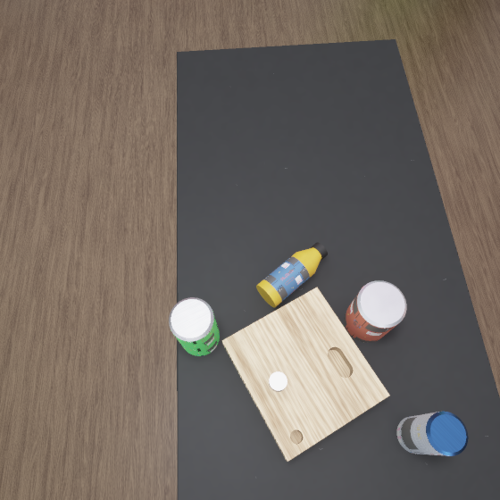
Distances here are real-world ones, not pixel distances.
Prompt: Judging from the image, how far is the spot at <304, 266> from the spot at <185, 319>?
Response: Approx. 9.0 inches

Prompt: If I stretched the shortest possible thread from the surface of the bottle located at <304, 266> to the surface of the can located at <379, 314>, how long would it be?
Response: Approx. 3.2 inches

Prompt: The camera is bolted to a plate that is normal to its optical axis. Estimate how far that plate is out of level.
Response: Approx. 24°

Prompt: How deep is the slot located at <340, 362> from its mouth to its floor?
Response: Approx. 0.9 inches

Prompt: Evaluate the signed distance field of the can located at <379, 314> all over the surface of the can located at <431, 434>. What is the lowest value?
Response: Approx. 4.9 inches

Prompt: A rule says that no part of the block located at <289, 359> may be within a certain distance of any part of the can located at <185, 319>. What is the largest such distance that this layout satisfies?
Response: Approx. 0.3 inches

